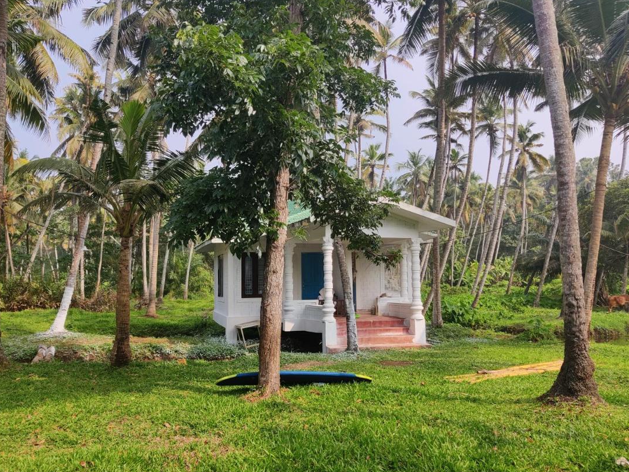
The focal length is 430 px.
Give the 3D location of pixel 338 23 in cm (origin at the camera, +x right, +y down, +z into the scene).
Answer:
(40, -356, 736)

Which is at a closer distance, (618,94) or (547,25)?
(547,25)

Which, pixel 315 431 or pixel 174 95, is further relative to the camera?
pixel 174 95

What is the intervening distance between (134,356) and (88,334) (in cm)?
448

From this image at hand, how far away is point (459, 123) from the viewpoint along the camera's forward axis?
2484 centimetres

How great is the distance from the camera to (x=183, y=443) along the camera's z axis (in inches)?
174

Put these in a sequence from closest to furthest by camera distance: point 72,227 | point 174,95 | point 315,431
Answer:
point 315,431
point 174,95
point 72,227

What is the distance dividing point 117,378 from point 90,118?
571 inches

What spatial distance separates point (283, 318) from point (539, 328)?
836cm

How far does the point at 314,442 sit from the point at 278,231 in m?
2.84

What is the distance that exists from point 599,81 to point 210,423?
10.5 meters

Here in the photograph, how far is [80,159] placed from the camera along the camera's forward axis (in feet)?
71.7

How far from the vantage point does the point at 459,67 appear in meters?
11.5

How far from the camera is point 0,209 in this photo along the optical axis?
29.3ft

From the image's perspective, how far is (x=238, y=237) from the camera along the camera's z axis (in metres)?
5.74

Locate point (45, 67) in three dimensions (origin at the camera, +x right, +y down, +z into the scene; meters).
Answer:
(-8.39, -5.24, 13.85)

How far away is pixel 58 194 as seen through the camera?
8969 mm

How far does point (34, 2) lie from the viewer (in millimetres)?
16277

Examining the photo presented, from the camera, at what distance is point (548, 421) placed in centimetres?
466

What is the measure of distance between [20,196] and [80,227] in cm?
1554

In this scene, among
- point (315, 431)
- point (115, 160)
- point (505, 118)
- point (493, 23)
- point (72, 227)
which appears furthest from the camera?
point (72, 227)

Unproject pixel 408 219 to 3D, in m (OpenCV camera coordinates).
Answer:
(2.84, -0.50, 12.97)

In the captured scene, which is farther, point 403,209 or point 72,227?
point 72,227
